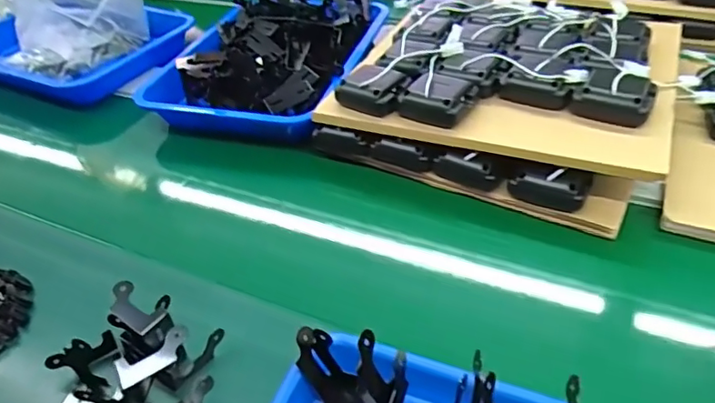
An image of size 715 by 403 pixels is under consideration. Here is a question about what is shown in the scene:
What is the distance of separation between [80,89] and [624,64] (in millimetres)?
692

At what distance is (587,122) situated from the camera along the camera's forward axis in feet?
1.818

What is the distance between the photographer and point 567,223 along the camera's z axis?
0.535 metres

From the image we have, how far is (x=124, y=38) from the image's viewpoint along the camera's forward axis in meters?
0.876

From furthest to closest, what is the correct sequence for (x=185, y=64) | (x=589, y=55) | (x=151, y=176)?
(x=151, y=176), (x=185, y=64), (x=589, y=55)

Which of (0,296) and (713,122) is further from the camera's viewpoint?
(713,122)

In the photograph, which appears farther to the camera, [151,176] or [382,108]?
[151,176]

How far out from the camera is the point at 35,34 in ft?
2.500

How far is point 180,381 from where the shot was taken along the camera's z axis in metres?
0.421

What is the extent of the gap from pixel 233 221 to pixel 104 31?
36.4cm

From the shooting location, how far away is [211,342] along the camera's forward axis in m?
0.431

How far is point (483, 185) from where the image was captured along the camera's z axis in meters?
0.554

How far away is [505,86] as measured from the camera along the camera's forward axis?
57.9 cm

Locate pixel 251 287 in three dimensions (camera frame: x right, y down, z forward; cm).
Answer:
(-15.6, 12.7, 79.8)

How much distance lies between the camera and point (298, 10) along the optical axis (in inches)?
30.43

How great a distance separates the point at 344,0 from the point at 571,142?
1.473ft

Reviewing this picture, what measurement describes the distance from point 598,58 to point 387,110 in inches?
9.14

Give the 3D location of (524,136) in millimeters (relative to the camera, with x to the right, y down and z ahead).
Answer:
(166, -65, 545)

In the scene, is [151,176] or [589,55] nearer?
[589,55]

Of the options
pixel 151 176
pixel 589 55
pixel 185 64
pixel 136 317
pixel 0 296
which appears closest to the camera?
pixel 136 317

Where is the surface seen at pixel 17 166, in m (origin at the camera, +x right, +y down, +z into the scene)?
(-0.478, -0.049, 0.748)

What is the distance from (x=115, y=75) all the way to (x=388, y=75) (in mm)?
457

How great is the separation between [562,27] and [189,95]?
1.617 ft
